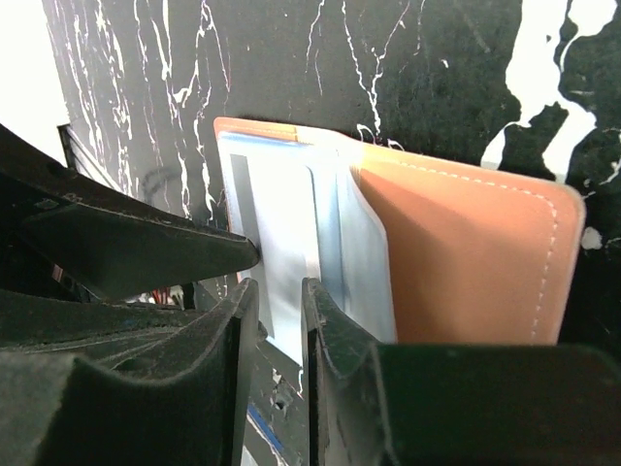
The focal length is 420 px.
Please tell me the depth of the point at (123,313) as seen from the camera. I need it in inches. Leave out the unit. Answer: 5.1
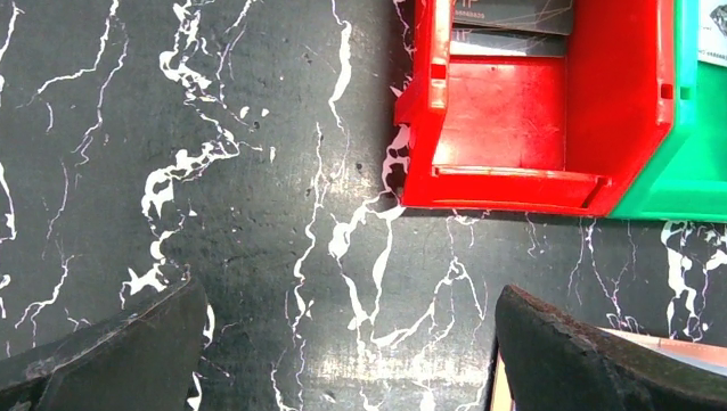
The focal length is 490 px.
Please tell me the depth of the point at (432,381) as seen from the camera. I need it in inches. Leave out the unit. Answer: 11.3
